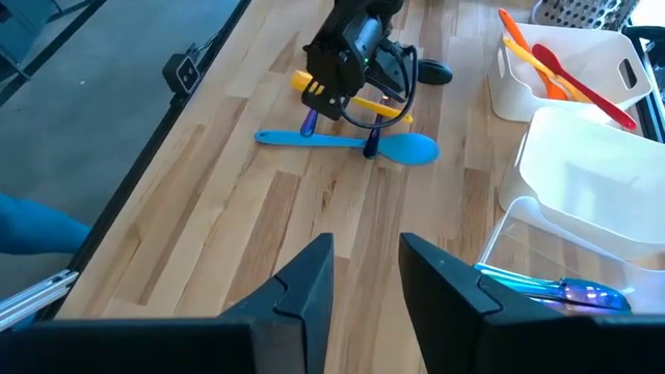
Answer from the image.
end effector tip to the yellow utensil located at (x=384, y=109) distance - 0.443m
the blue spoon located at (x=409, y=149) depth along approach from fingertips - 0.394m
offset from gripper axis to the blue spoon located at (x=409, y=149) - Right by 0.094m, then down by 0.067m
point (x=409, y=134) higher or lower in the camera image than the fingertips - Higher
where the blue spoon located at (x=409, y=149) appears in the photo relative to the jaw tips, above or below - Above
